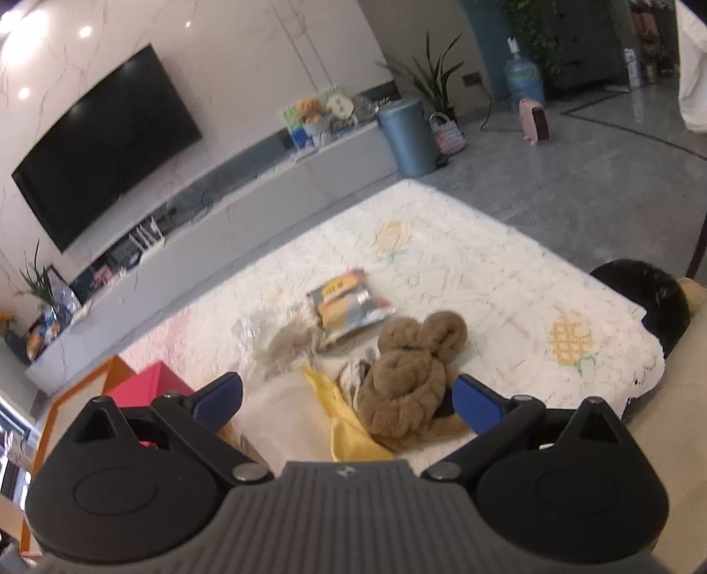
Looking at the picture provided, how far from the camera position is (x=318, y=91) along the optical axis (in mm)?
1647

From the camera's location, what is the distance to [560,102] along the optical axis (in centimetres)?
182.0

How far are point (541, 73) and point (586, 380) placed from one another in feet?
8.60

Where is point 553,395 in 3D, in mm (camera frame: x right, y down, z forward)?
(175, 84, 238)

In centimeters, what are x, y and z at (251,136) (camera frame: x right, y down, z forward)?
(-56.3, -92.3, 167.3)

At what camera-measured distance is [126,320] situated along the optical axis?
170.5 centimetres

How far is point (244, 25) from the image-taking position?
1293 millimetres

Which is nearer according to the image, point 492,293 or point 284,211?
point 492,293

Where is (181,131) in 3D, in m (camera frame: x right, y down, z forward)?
(-0.897, -0.888, 1.438)

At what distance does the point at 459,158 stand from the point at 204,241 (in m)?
1.47

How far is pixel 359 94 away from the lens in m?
1.72

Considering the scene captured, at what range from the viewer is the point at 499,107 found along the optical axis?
1.96 metres

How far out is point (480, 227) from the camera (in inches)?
17.50

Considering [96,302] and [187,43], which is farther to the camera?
[96,302]

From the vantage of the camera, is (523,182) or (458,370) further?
(523,182)

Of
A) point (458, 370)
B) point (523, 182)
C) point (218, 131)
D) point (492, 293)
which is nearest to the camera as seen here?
point (458, 370)

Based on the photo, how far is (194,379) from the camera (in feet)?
1.51

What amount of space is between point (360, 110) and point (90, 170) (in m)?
1.61

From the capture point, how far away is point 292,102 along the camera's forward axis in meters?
1.64

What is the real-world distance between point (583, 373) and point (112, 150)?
2063 millimetres

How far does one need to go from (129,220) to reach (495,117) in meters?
2.52

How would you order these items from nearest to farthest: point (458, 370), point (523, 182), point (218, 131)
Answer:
1. point (458, 370)
2. point (523, 182)
3. point (218, 131)

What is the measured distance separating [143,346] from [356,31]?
1.96 m
